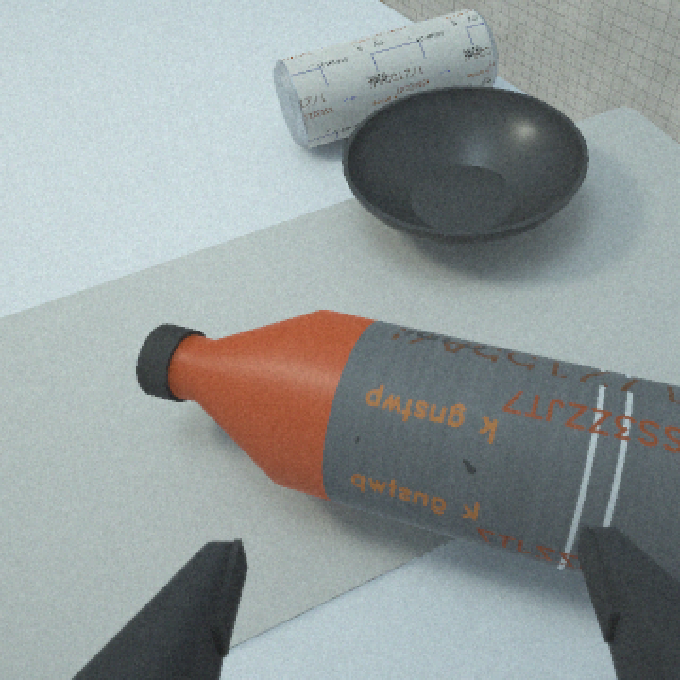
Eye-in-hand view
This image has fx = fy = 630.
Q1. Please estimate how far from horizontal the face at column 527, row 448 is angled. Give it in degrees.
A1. 26

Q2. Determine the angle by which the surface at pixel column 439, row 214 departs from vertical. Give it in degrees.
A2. 90

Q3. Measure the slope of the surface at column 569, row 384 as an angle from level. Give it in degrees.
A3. 17

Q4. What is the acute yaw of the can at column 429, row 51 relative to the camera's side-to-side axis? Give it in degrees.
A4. 20

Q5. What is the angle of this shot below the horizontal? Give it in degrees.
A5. 51

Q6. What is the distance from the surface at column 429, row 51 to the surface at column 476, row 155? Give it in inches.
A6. 2.7

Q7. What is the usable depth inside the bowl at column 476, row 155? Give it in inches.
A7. 1.2

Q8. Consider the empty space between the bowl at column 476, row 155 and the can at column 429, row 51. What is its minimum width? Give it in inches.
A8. 0.4

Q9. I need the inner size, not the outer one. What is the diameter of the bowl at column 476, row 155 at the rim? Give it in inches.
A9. 4.9

